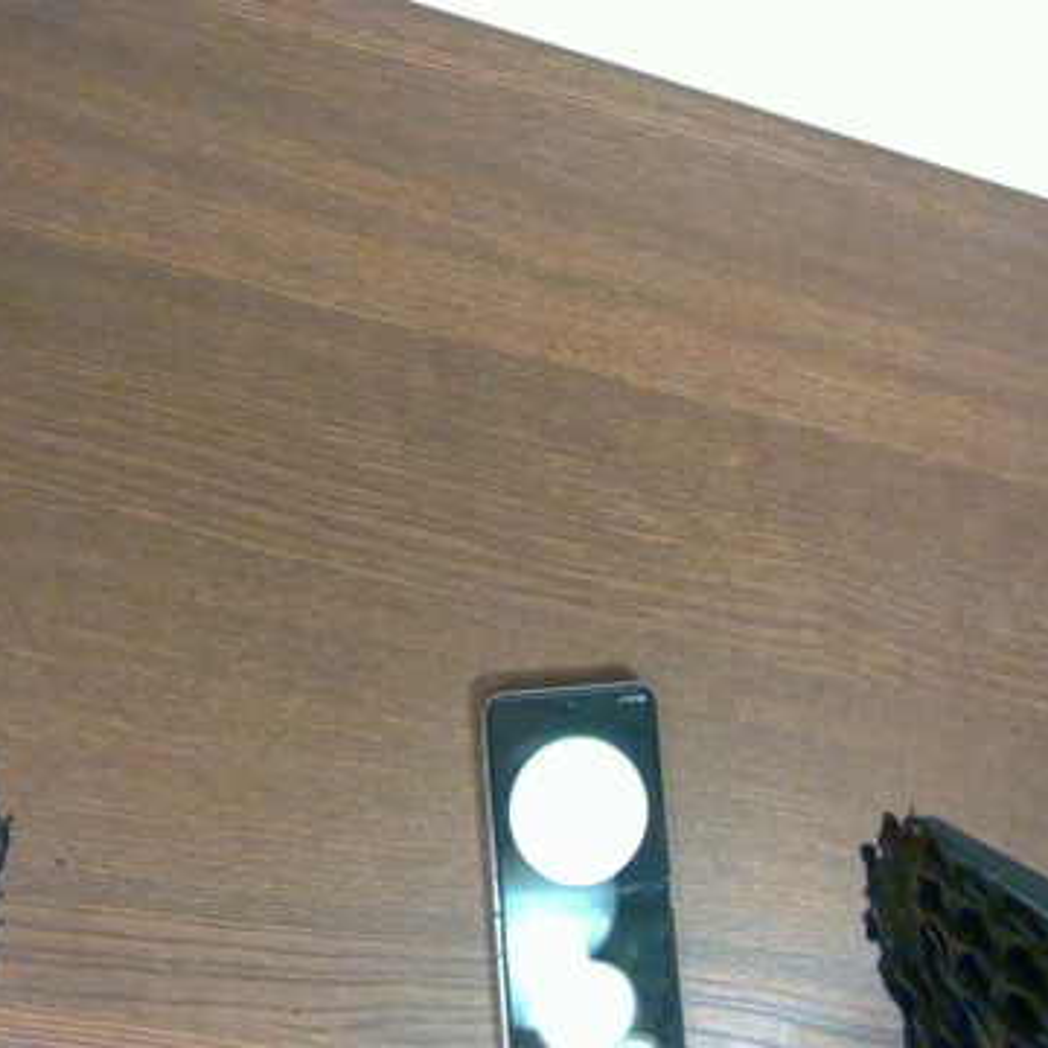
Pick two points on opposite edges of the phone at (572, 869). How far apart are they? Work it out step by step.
Real size: about 7.1 cm
Opposite edges: (493, 875), (667, 863)
Size in pixels = sqrt((667 - 493)^2 + (875 - 863)^2) = 174 px
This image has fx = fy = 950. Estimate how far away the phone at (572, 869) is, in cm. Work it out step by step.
Depth = focal length * real size / size in pixels = 950 * 7.1 / 174 = 38.8 cm
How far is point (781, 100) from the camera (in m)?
0.433
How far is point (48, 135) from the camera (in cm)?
37.7
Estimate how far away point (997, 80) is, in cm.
39.4
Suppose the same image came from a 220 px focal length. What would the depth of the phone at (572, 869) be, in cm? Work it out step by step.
Depth = focal length * real size / size in pixels = 220 * 7.1 / 174 = 9.0 cm
